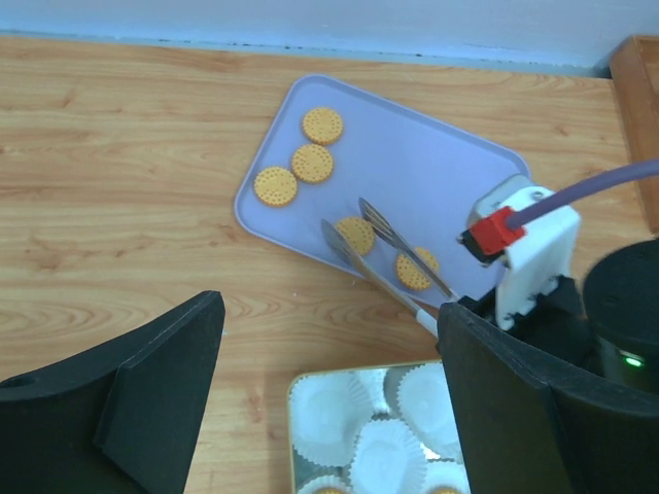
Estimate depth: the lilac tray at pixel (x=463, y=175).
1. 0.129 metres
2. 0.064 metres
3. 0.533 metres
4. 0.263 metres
3. 0.533 metres
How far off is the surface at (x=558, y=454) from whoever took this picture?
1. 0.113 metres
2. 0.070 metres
2. 0.070 metres
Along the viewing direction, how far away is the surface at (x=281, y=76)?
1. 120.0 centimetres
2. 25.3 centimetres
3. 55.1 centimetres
3. 55.1 centimetres
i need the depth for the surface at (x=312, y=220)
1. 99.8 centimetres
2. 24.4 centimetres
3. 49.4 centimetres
3. 49.4 centimetres
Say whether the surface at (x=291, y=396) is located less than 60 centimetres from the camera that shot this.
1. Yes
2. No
1. Yes
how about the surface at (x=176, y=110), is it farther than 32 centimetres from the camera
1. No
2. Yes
2. Yes
